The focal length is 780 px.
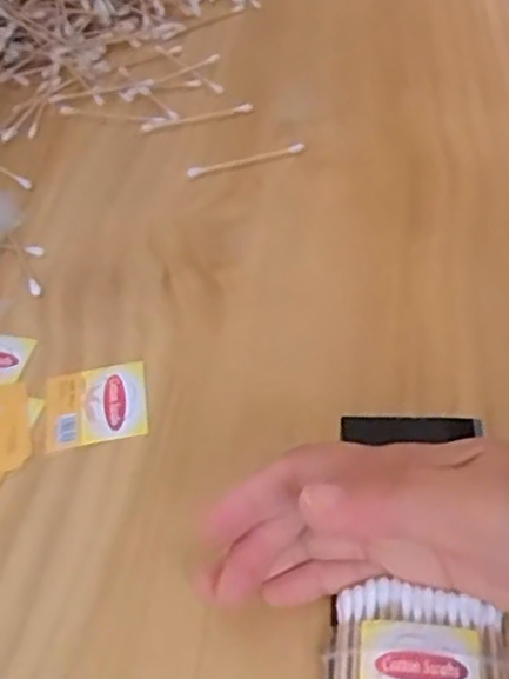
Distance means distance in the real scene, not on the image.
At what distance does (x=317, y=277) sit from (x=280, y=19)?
0.28 meters

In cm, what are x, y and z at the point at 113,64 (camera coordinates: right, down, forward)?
(-9.9, -19.2, 53.4)

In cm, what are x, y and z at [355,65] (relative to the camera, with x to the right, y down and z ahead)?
(7.2, -19.6, 53.9)

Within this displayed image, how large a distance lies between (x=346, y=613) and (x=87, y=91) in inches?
14.78

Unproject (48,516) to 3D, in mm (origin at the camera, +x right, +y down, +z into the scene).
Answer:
(-81, 68, 332)

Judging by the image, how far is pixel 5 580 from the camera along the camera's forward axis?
317 mm

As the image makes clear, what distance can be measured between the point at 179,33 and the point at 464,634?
44.3 centimetres

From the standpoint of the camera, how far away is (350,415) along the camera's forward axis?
0.35 meters

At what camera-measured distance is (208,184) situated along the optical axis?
451mm

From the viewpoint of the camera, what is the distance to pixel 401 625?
276mm

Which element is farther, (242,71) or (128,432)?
(242,71)

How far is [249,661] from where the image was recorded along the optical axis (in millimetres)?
293

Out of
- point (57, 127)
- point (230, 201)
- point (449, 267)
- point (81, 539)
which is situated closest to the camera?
point (81, 539)

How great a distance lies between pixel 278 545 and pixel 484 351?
0.14 meters

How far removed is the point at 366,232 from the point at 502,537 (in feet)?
0.72

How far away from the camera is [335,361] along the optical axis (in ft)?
1.20

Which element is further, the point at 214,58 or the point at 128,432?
the point at 214,58

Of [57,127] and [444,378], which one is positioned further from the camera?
[57,127]

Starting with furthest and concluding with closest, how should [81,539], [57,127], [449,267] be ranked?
[57,127]
[449,267]
[81,539]

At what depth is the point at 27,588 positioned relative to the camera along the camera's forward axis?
31.4 centimetres

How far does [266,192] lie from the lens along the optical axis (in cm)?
44.2

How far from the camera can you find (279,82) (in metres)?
0.52

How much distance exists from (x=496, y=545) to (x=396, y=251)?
205 mm
